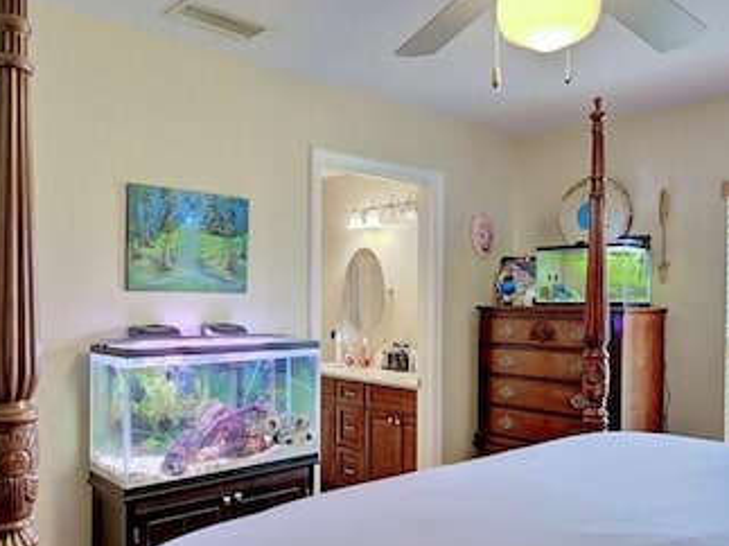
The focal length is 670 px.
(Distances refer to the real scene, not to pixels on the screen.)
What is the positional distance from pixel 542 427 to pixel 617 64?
5.92ft

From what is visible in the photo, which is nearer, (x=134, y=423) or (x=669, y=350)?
(x=134, y=423)

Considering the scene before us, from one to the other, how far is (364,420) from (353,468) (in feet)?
1.10

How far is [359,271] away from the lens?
196 inches

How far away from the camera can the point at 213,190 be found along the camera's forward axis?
2911 millimetres

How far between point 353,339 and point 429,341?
50.4 inches

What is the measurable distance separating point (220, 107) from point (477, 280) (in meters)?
1.86

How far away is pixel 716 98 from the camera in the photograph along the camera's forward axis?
3360 mm

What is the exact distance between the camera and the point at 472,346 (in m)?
3.99

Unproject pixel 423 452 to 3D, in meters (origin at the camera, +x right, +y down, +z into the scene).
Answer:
(0.33, 1.01, 3.70)

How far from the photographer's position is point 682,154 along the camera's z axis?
3.51 meters

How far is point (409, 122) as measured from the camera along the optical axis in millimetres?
3684

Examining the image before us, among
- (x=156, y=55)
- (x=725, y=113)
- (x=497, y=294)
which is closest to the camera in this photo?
(x=156, y=55)

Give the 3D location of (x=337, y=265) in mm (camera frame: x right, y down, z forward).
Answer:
(-200, -53, 5168)

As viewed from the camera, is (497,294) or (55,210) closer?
(55,210)

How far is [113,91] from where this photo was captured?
2659mm

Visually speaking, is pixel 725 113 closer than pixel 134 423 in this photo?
No

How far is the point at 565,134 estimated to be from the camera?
13.3 feet

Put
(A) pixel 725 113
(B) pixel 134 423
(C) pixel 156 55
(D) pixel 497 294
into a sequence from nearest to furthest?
(B) pixel 134 423 → (C) pixel 156 55 → (A) pixel 725 113 → (D) pixel 497 294

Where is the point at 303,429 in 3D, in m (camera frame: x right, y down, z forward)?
(-0.25, 0.66, 2.78)

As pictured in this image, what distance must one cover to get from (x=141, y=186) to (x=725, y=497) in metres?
2.28

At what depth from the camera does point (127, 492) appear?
230 cm

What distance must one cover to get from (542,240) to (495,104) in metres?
0.97
